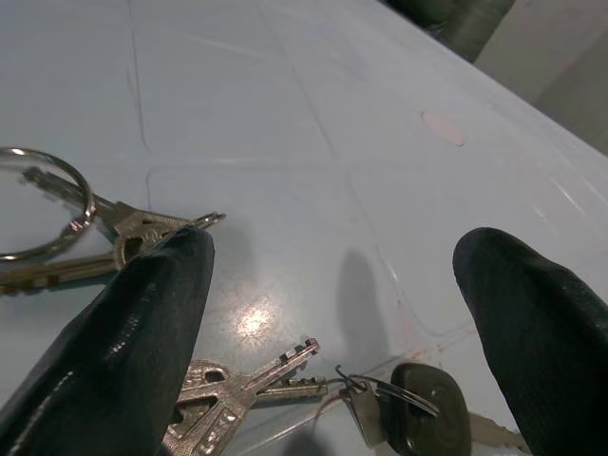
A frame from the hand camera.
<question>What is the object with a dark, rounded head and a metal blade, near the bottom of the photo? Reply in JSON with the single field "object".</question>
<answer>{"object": "key"}</answer>
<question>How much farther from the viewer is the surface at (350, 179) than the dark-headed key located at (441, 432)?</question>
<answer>about 99 millimetres</answer>
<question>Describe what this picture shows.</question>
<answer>Two dark gripper fingers reach over a shiny pale surface where several metal keys and rings are lying.</answer>
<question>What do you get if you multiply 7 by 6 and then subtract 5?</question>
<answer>You get 37.</answer>
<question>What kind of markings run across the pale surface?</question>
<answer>Thin, faint lines run across it, some of them bending at rounded corners.</answer>
